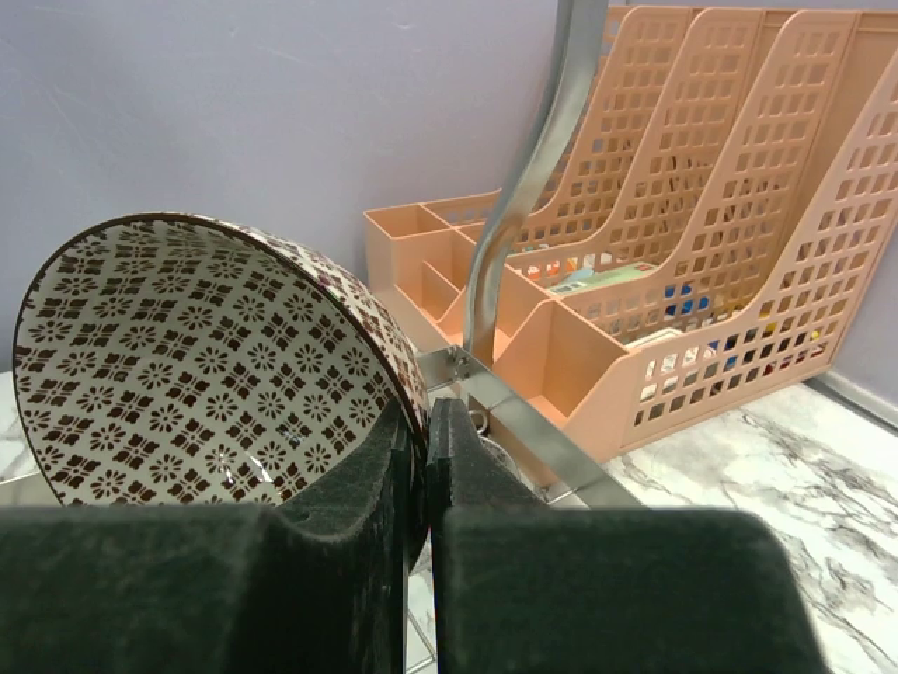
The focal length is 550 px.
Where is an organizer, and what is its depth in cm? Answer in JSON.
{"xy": [768, 319], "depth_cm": 40.1}
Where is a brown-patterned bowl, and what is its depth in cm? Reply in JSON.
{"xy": [204, 361], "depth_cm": 16.6}
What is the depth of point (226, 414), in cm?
17.0
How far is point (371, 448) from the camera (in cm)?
10.5
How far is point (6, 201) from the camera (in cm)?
45.0
